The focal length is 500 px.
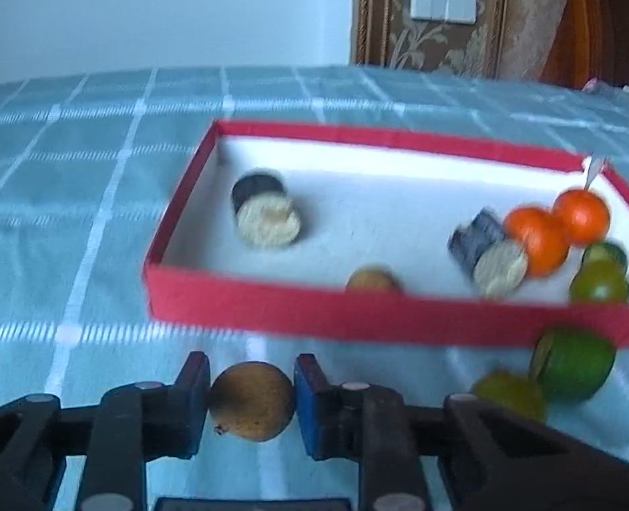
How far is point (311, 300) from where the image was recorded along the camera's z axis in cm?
20.8

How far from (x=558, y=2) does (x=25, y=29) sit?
4.109ft

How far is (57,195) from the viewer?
0.32 m

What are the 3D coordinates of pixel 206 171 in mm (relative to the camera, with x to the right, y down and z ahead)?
(-72, -56, 325)

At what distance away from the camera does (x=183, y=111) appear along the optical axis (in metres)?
0.47

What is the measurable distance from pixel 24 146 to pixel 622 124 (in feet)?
2.48

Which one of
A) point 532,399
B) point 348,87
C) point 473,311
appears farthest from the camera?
point 348,87

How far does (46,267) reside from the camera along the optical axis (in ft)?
0.82

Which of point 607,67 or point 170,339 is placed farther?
point 607,67

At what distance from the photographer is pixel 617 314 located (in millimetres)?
213

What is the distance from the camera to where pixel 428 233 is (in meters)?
0.31

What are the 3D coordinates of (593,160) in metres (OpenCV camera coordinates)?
(0.241, -0.078, 0.372)

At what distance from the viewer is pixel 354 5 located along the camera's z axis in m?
0.81

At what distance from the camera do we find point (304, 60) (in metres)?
0.91

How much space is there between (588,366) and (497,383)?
5.2cm

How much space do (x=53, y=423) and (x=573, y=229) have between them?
0.32 metres

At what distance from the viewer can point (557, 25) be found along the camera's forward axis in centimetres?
114.2

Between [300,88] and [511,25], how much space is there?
0.82 m

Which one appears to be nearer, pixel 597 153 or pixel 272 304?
pixel 272 304

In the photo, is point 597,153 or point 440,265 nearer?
point 440,265

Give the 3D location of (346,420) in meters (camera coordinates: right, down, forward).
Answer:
(0.007, 0.035, 0.102)

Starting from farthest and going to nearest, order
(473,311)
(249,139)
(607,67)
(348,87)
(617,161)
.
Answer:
(607,67), (348,87), (617,161), (249,139), (473,311)

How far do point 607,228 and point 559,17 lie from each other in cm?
113.0
